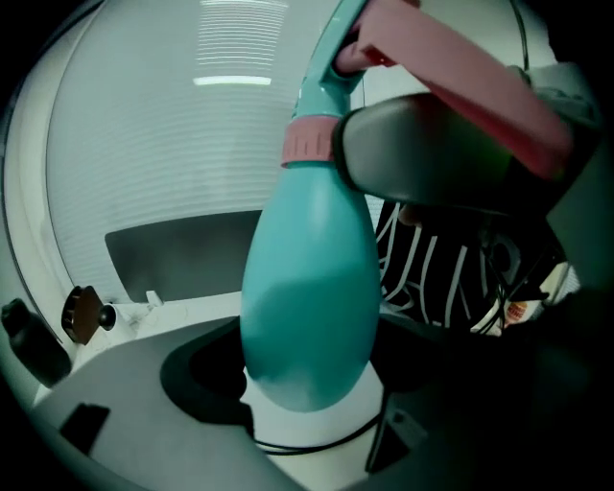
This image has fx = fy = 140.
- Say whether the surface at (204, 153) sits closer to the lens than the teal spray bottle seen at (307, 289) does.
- no
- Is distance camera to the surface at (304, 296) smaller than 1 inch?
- no
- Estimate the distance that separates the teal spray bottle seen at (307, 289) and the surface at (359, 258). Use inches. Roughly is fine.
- 1 inch
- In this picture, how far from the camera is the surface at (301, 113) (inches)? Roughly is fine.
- 2 inches
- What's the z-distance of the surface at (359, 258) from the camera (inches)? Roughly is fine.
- 2 inches
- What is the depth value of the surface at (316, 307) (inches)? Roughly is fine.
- 2 inches
